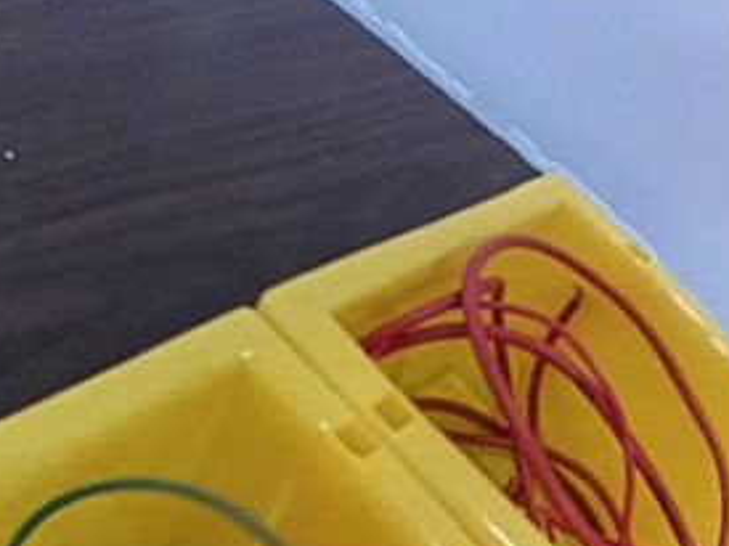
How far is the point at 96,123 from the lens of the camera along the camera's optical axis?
316 millimetres

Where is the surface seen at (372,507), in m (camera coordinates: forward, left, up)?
(0.151, -0.001, -0.041)

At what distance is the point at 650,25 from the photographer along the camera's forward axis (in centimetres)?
41.6

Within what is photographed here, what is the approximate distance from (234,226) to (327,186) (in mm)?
49

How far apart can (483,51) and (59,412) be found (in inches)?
15.53

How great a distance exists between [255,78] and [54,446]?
0.266 meters

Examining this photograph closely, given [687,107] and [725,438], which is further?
[687,107]

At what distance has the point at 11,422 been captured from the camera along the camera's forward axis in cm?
13.2

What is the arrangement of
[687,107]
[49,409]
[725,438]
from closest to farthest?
[49,409]
[725,438]
[687,107]

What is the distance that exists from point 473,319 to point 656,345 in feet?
0.272

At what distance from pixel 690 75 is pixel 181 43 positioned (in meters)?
0.240

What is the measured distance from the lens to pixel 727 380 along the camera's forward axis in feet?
0.739

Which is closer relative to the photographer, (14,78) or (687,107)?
(14,78)

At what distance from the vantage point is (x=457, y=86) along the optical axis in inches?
19.78

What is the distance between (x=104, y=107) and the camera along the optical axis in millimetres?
324

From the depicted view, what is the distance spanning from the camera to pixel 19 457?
12.9cm

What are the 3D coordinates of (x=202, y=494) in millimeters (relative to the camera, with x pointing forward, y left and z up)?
(174, 33, -44)

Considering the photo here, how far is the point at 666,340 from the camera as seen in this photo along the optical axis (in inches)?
9.17

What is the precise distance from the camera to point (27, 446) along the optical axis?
13.0cm

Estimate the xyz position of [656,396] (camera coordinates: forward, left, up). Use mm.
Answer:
(237, -81, -33)

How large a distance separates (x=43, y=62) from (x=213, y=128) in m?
0.073

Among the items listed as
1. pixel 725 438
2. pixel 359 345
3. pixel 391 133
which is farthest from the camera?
pixel 391 133

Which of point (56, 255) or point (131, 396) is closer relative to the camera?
point (131, 396)
